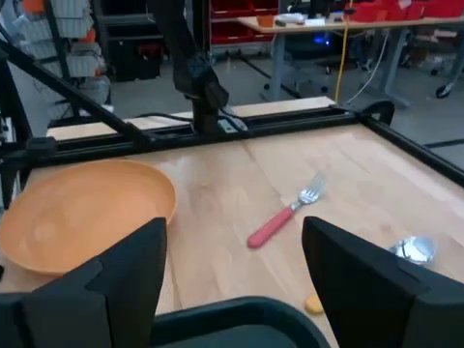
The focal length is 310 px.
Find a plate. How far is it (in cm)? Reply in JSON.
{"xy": [78, 209], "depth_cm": 48.4}
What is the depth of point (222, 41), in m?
4.042
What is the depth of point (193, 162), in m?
0.590
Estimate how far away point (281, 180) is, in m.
0.537
